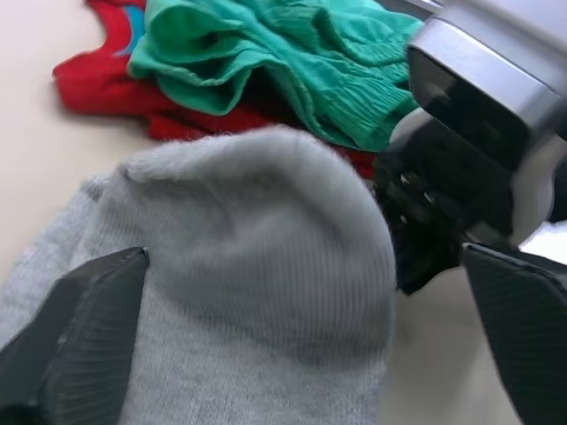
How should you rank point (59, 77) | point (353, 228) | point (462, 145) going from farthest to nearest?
1. point (59, 77)
2. point (462, 145)
3. point (353, 228)

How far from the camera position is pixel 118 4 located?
32.1 cm

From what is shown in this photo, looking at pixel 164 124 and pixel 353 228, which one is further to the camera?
pixel 164 124

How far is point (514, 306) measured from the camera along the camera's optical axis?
8.2 centimetres

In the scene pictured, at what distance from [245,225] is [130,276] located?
0.090 ft

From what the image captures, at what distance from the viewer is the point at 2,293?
0.120 m

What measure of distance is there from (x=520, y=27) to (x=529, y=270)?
0.063m

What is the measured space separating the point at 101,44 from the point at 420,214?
0.726 feet

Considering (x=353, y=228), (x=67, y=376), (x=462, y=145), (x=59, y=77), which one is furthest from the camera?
(x=59, y=77)

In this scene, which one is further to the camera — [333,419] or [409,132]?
[409,132]

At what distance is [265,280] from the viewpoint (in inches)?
3.99

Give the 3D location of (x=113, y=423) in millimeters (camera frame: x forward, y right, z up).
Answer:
(74, -28, -35)

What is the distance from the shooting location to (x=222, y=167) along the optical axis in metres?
0.102

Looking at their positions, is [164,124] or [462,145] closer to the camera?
[462,145]

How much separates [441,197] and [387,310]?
6.6cm

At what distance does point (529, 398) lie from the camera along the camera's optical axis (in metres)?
0.077

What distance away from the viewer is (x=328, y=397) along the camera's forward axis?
10.5cm

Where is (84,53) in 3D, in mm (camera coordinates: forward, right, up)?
(247, -109, 87)

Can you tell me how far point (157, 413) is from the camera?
0.095 meters

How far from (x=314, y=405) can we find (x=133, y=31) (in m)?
0.266

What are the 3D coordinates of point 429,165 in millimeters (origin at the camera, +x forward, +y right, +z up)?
(162, 50, 16)

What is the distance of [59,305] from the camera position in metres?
0.067

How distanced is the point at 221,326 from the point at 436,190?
0.092 meters
